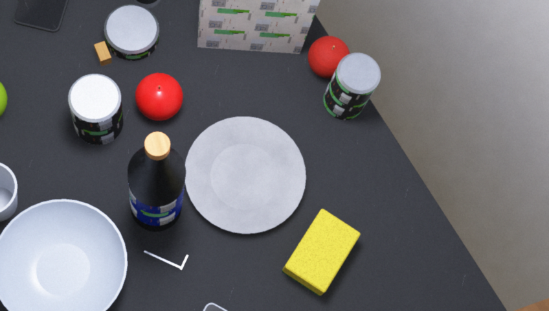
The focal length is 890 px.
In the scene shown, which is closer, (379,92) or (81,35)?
(81,35)

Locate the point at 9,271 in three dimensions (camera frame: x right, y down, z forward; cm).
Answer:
(-37.5, 16.3, 125.8)

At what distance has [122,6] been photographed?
1.394 metres

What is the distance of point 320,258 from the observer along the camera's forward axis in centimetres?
130.5

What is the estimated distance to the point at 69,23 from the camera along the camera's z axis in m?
1.408

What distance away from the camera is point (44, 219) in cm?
128.5

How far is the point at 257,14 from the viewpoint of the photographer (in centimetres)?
131.3

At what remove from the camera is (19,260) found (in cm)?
127.4

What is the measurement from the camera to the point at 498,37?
5.185ft

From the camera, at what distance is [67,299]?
1274mm

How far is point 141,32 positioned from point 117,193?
0.253 m

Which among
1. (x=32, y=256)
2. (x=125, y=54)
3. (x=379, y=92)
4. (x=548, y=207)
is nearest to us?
(x=32, y=256)

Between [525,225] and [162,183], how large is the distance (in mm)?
962

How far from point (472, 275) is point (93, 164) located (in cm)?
60.4

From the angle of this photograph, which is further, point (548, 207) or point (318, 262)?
point (548, 207)

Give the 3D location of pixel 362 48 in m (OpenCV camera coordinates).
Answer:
(0.210, -0.254, 2.111)

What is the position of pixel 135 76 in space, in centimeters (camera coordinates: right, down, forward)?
(-21.8, -12.3, 139.6)

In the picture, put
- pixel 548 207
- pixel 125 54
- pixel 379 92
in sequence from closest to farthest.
pixel 125 54 < pixel 548 207 < pixel 379 92

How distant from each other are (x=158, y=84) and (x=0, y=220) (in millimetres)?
302

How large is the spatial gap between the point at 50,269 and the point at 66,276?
0.084 feet

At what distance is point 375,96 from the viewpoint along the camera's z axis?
2.177 m

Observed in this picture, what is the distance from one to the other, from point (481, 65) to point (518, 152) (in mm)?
184

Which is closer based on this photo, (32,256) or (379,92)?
(32,256)
